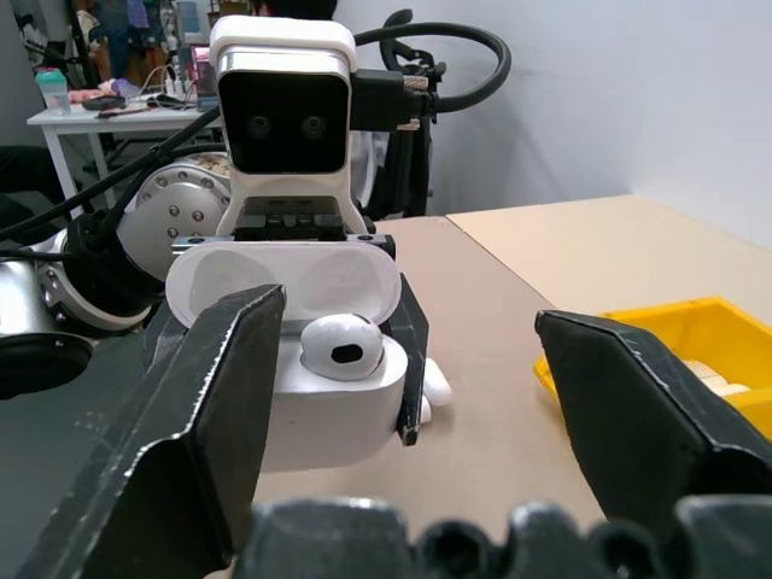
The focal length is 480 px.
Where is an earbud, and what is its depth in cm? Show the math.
Location: (341, 344)
Edges: (302, 347), (382, 347)
Size in the image = 382 - 302 = 80 px
Real size ≈ 1.8 cm
Distance from the camera = focal length * real size / size in the image = 480 * 1.8 / 80 = 10.8 cm
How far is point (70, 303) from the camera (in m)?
0.258
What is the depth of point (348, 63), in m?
0.140
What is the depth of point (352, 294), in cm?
12.2
